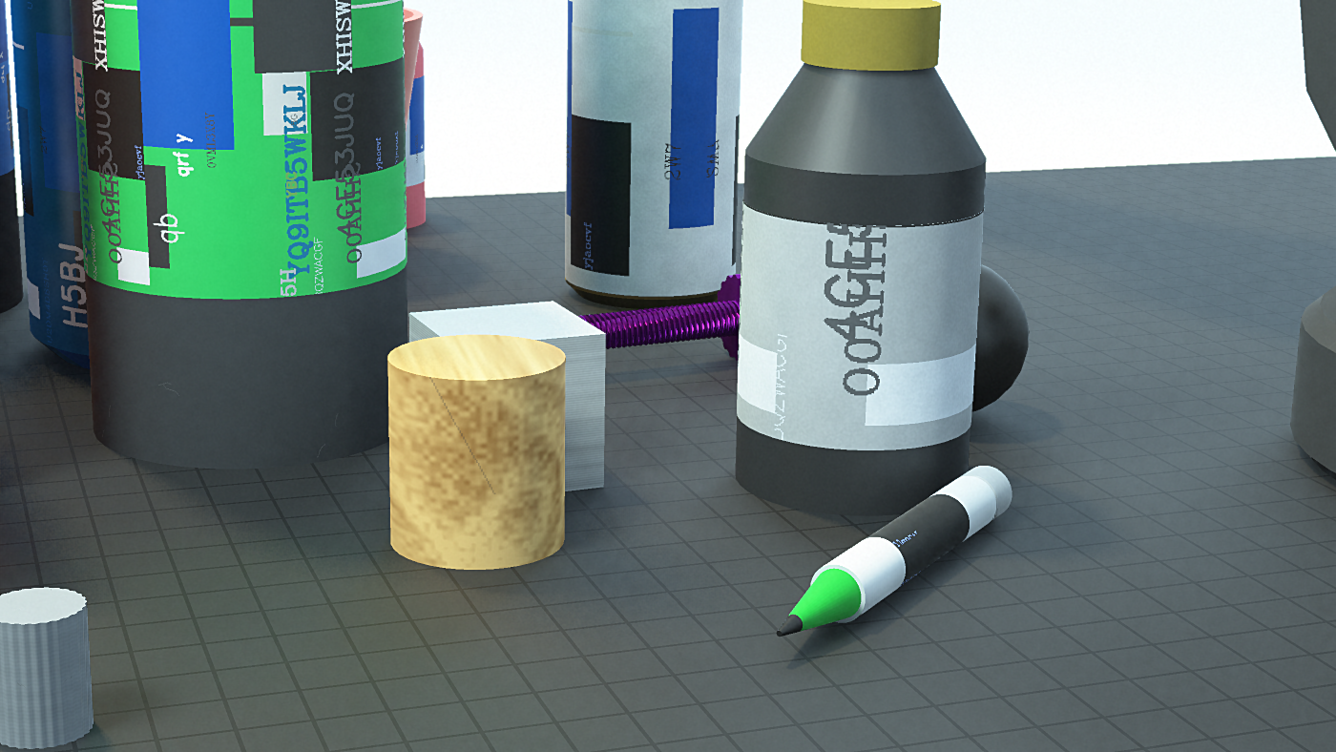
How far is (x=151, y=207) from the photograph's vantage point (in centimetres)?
47.6

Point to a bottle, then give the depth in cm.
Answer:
(860, 270), 45.2 cm

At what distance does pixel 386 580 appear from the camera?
42.4cm

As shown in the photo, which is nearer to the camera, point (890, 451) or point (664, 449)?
point (890, 451)

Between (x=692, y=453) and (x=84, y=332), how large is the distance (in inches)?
6.64

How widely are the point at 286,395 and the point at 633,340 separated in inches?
4.51

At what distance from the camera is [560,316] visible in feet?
1.60

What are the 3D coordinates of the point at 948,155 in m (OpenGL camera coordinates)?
(0.059, 0.047, -0.454)

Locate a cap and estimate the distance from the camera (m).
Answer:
(44, 668), 0.345 m

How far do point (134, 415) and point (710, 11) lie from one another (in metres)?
0.22

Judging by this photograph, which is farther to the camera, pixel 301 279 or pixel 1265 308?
pixel 1265 308

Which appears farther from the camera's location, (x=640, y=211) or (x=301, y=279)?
(x=640, y=211)

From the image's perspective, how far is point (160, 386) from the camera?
48.8 centimetres

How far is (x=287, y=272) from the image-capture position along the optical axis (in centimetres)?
48.1

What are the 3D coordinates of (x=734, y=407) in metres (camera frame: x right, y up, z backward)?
(0.017, -0.008, -0.546)

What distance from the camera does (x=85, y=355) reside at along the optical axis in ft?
1.84

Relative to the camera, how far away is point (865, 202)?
1.472 ft

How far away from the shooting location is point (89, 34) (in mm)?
477

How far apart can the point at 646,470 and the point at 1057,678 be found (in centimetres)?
13.9
